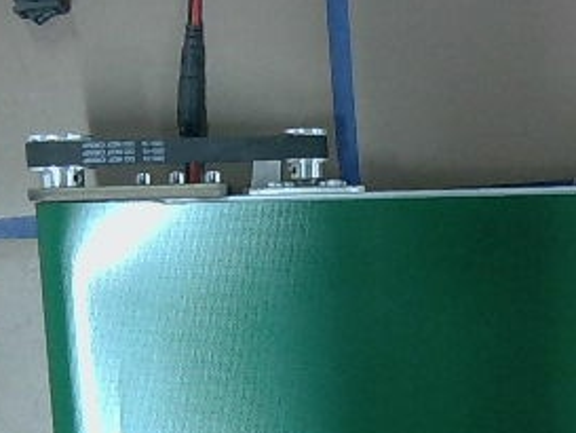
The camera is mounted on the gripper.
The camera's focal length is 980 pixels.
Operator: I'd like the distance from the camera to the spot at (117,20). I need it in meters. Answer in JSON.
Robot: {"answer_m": 0.469}
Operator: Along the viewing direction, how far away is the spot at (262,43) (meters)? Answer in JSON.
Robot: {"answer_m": 0.467}
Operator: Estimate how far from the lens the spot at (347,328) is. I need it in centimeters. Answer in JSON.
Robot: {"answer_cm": 40.0}
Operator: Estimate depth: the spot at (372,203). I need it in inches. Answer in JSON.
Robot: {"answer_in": 15.7}
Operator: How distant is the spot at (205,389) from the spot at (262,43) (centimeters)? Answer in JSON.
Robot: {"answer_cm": 16.5}
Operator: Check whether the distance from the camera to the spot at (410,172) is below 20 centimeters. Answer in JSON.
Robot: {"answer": false}
